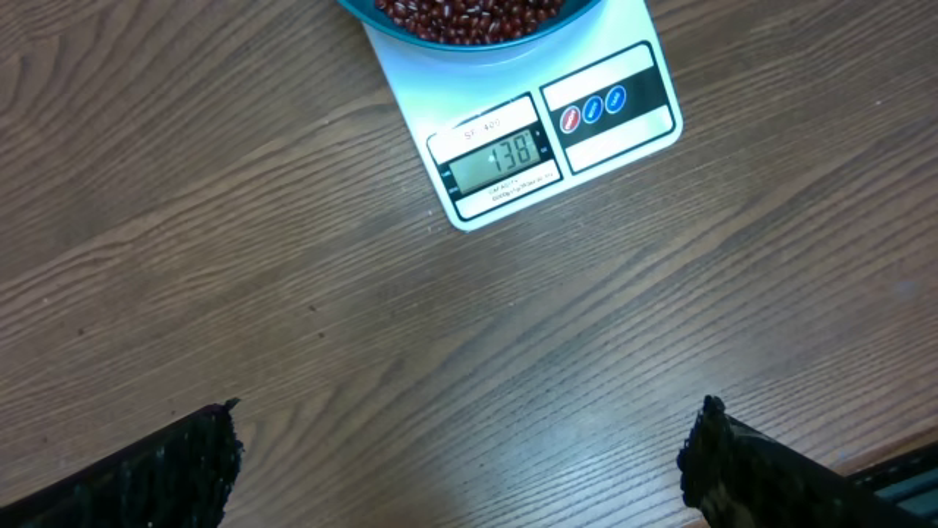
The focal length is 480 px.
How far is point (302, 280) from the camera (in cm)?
31.9
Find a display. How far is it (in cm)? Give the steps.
Location: (500, 160)
Edges: (456, 178), (534, 145)
Size in pixels = sqrt((534 - 456)^2 + (178 - 145)^2) = 85 px
True size ≈ 5.1 cm
Depth = focal length * true size / size in pixels = 480 * 5.1 / 85 = 28.8 cm
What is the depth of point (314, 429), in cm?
33.2
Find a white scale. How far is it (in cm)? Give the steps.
Location: (535, 115)
Edges: (413, 131), (654, 28)
Size in pixels = sqrt((654 - 413)^2 + (131 - 28)^2) = 262 px
True size ≈ 15.2 cm
Depth = focal length * true size / size in pixels = 480 * 15.2 / 262 = 27.8 cm
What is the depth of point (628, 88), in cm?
27.9
